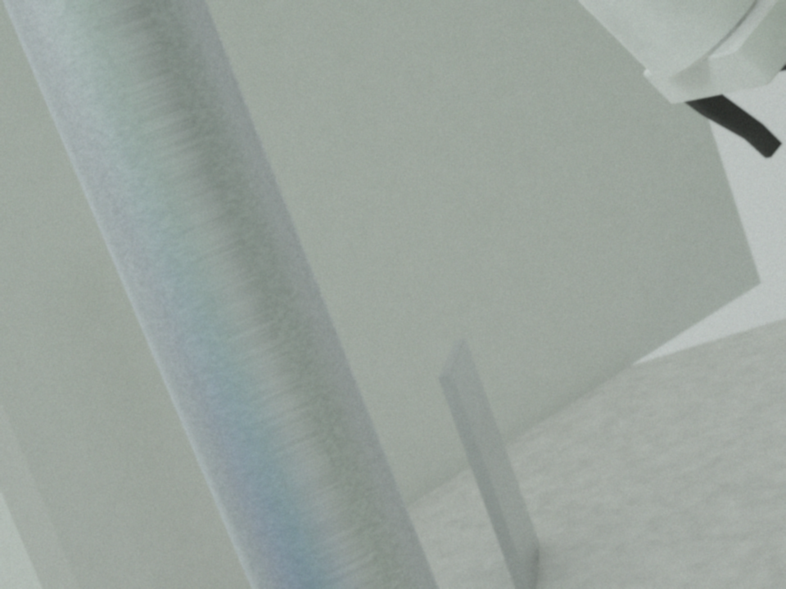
Pick the nearer of point [248, 389] and point [763, 479].
Answer:
Point [248, 389].
Estimate the camera's range to point [363, 387]. I need it in meters.
Answer:
3.88 meters.
From the camera's viewpoint, is point [480, 173] closer in than point [42, 57]? Return a boolean.
Answer:
False
